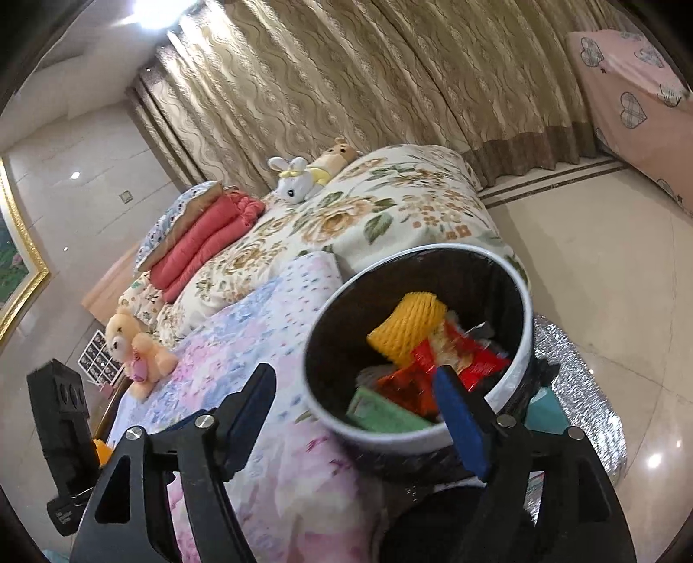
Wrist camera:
**Question:** Please compare point [306, 340] and the crumpled red snack wrapper @ [472, 362] and say which is nearer to the camera.
**Answer:** The crumpled red snack wrapper @ [472, 362]

**Question:** Compute the norm of the vector from the crumpled red snack wrapper @ [472, 362] to point [426, 490].
**Answer:** About 5.3 in

**Question:** Find the depth of point [270, 454].
**Answer:** About 8.5 in

**Question:** What depth would a depth sensor at the camera report for point [253, 224]?
**Answer:** About 41.7 in

**Question:** Camera distance of point [396, 121]?
**Answer:** About 48.5 in

**Question:** What distance separates point [484, 85] from the camera?
**Answer:** About 38.5 in

**Question:** At what distance from the camera does point [426, 490] appear?
**Answer:** About 7.7 in

